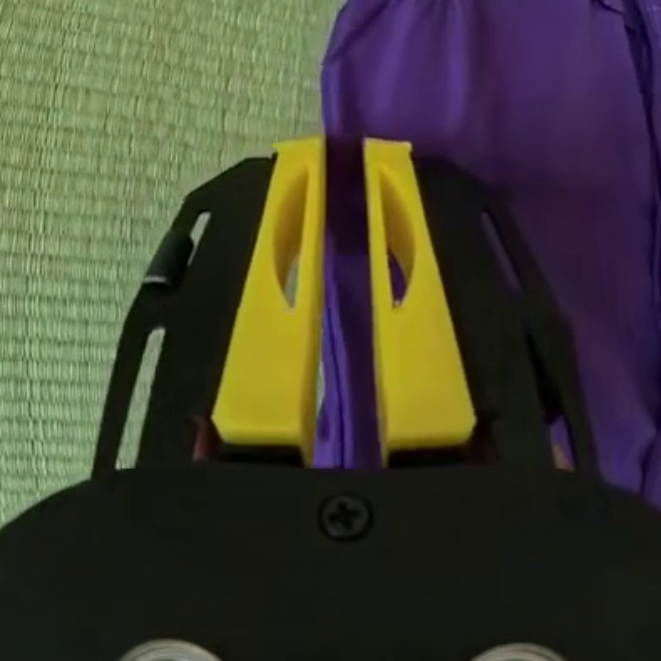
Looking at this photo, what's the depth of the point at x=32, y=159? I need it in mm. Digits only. 124
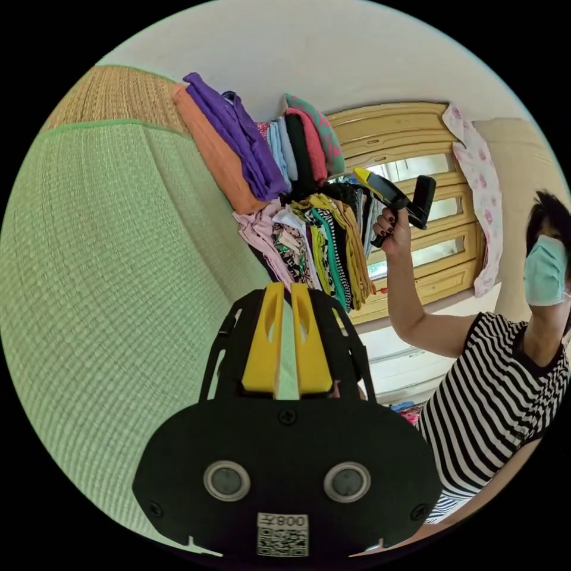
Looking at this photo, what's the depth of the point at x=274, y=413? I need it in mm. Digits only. 47
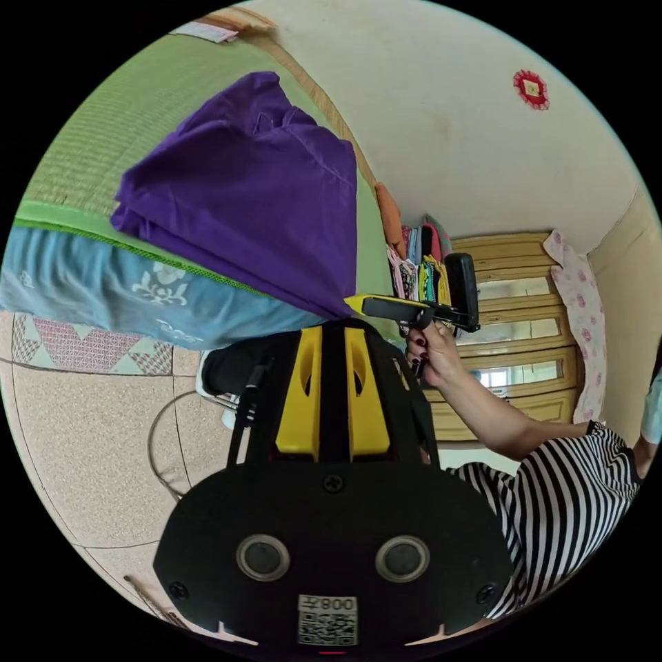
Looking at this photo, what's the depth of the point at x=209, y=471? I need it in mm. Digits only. 486
